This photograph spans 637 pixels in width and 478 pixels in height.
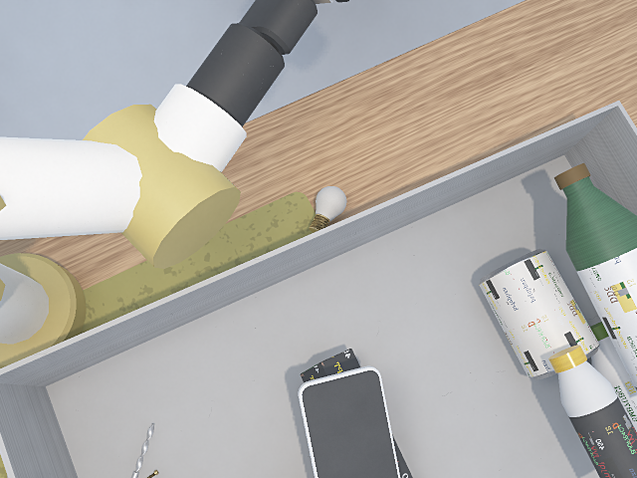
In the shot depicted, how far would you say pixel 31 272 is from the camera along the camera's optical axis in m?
0.572

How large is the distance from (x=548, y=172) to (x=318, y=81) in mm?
1014

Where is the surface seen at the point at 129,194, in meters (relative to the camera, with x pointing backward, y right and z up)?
(-0.402, -0.125, 0.029)

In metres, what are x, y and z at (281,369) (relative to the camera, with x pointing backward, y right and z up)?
(-0.587, -0.036, -0.129)

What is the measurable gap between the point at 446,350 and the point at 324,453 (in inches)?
7.15

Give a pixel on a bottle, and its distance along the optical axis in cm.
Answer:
(634, 295), 49.4 cm

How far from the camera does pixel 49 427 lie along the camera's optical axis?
542 mm

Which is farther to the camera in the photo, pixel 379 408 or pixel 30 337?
pixel 30 337

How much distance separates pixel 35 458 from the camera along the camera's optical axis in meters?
0.490

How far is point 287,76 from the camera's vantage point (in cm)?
157.4

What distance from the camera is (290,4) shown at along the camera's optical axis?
0.435m

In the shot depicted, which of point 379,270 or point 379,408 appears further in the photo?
point 379,270

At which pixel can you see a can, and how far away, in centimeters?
(536, 312), 54.0 centimeters

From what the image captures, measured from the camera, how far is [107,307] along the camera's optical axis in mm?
600

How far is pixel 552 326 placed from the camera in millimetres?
535

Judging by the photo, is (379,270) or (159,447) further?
(379,270)

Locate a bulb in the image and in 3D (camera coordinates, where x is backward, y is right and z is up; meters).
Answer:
(327,207), at (-0.607, 0.010, 0.032)

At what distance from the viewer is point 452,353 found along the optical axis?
59.8 cm

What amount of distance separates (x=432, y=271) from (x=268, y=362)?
19.3cm

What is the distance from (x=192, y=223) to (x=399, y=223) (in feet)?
0.822
